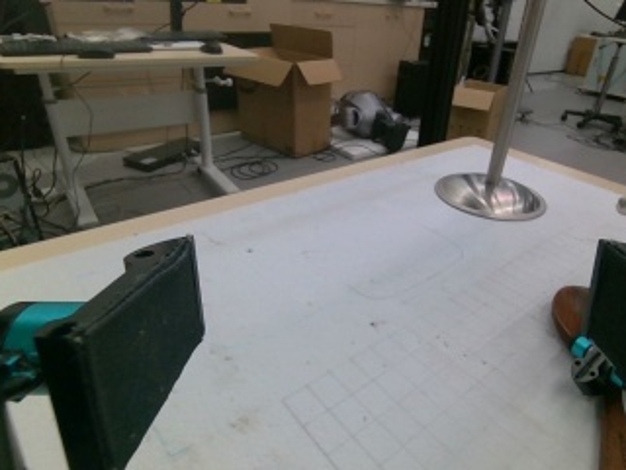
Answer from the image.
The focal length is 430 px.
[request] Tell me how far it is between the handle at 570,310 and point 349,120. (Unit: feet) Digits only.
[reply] 8.0
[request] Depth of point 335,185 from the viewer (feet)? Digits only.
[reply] 1.9
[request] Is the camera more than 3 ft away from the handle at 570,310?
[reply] no
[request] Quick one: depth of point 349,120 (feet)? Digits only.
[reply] 8.7
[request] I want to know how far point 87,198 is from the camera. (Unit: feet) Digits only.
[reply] 5.9
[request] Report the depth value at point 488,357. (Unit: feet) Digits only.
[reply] 1.0
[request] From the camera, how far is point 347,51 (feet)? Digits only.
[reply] 9.9
